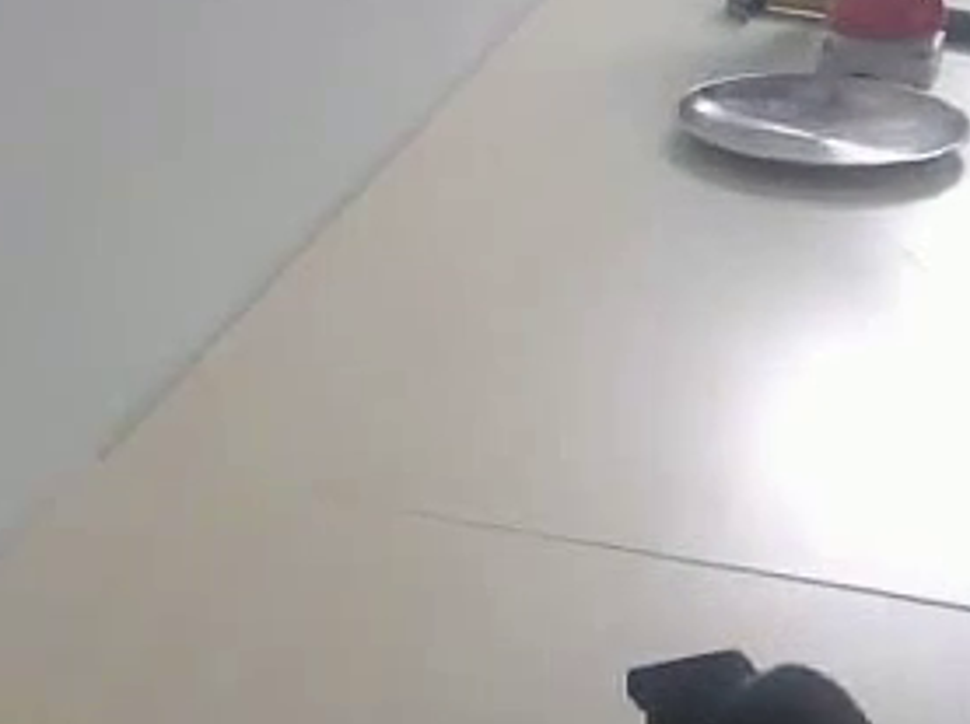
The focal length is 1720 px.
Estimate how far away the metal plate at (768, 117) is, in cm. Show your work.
Physical size: about 18.8 cm
Edges: (681, 120), (968, 120)
Apparent size = 968 - 681 = 287 px
Depth = focal length * physical size / apparent size = 1720 * 18.8 / 287 = 112.7 cm
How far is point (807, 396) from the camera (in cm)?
83.1
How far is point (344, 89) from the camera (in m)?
1.01
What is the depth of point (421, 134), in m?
1.16
